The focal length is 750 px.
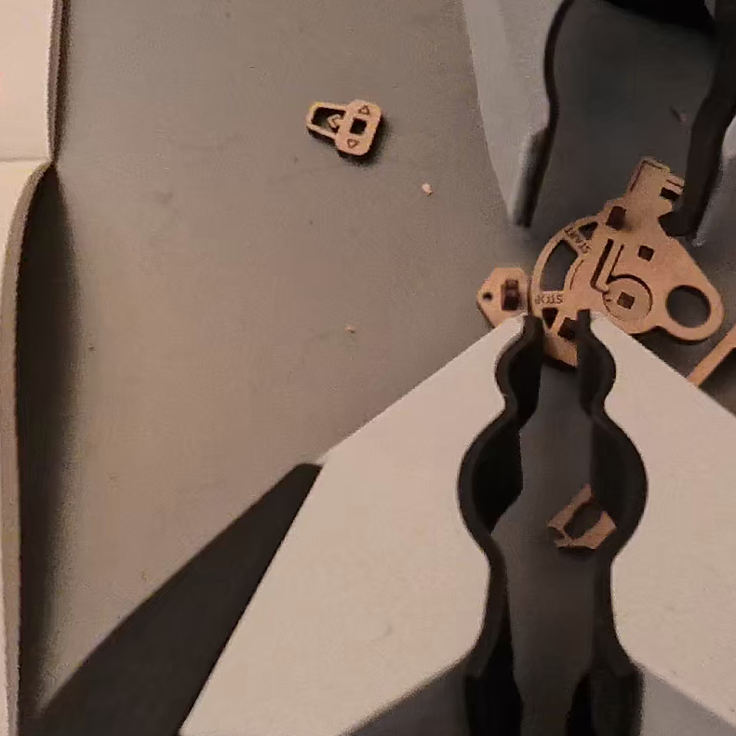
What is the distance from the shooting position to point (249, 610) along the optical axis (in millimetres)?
82

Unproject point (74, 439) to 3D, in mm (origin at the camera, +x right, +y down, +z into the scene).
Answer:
(-53, 14, 165)

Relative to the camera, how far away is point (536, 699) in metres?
0.137

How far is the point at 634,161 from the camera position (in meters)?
0.177

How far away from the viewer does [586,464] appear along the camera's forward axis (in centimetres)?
15.2

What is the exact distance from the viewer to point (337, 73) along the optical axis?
19.3cm

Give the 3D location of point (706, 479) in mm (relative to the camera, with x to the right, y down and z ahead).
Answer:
(42, 14, 84)

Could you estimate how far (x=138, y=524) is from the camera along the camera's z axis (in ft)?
0.518

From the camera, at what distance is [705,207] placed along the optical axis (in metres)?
0.148

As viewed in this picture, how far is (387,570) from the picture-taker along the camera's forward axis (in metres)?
0.082

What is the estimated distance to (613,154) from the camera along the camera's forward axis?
179 mm
